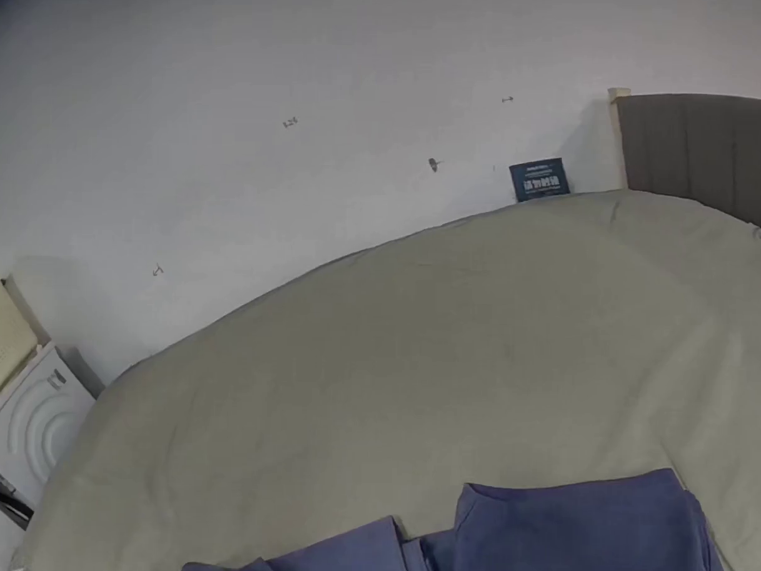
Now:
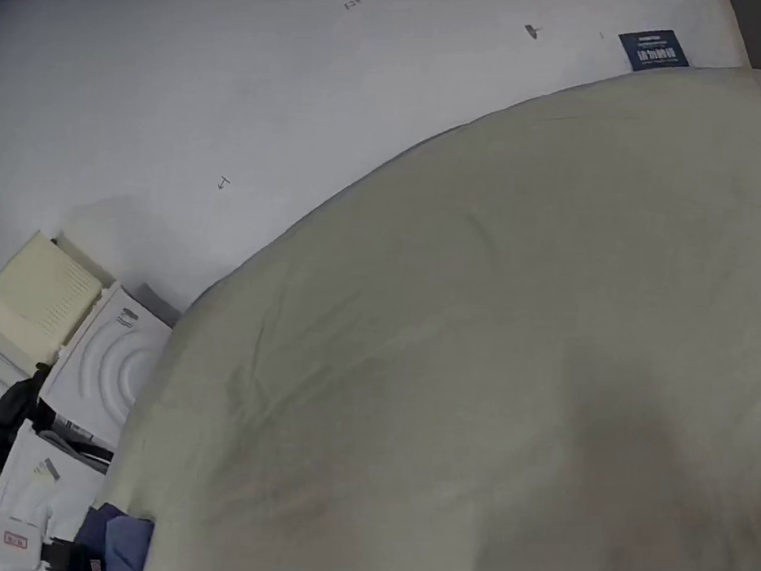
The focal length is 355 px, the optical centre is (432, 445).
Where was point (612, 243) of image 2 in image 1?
[399, 402]
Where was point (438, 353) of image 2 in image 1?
[281, 476]
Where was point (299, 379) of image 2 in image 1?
[198, 480]
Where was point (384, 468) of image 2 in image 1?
[242, 547]
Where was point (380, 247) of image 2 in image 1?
[265, 379]
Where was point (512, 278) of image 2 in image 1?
[332, 426]
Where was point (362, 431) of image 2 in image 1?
[233, 523]
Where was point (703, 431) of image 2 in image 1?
[407, 532]
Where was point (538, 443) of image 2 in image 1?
[320, 536]
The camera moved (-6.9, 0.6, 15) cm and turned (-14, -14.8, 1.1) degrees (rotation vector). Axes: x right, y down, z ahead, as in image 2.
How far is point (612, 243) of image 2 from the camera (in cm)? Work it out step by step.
In image 1: (399, 402)
Lens distortion: too large to triangulate
Depth ≈ 20.5 cm
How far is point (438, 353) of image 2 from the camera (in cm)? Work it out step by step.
In image 1: (281, 476)
Lens distortion: too large to triangulate
Depth ≈ 23.6 cm
